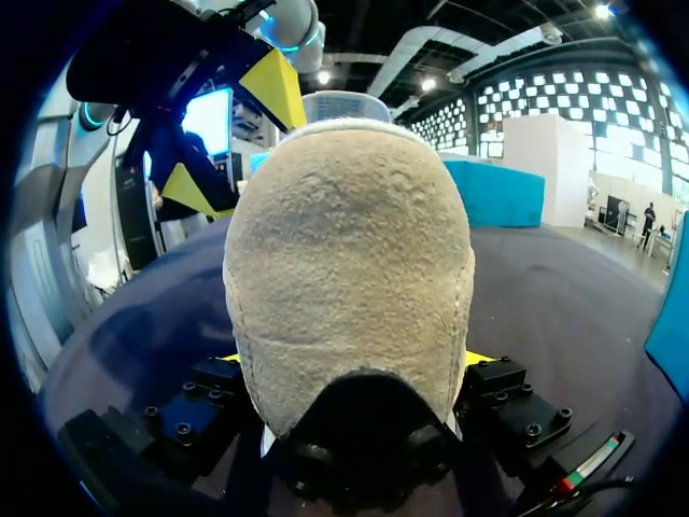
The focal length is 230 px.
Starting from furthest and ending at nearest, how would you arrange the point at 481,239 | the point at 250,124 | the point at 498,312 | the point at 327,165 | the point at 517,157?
the point at 250,124 > the point at 517,157 > the point at 481,239 > the point at 498,312 > the point at 327,165

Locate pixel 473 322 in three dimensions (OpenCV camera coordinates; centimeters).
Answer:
(9.2, 4.7, 16.3)

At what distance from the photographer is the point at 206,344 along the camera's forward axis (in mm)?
141

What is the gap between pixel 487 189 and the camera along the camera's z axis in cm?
40.0

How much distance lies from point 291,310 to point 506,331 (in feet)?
0.56

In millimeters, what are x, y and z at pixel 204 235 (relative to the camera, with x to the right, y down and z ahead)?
(-396, -75, 476)

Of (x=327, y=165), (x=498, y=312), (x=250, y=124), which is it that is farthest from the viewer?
(x=250, y=124)

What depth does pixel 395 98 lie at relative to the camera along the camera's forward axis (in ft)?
17.93

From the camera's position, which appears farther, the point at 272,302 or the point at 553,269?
the point at 553,269

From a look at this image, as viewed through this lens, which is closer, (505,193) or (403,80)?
(505,193)

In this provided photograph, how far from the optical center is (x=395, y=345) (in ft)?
0.17

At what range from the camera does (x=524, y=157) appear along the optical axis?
3.68 metres

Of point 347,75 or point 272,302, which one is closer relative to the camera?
point 272,302

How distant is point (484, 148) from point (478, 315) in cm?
615.3

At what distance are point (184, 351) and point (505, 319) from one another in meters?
0.27

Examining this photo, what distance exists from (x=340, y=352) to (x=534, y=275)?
0.29 meters

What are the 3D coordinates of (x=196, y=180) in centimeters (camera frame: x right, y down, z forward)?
(-7.6, -3.9, 8.0)

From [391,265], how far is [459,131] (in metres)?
6.85

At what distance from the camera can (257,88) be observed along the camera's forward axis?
0.06m

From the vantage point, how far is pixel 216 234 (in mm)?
478

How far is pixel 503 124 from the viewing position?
389.9 centimetres

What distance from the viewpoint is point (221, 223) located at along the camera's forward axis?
1.949ft

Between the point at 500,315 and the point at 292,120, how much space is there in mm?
202
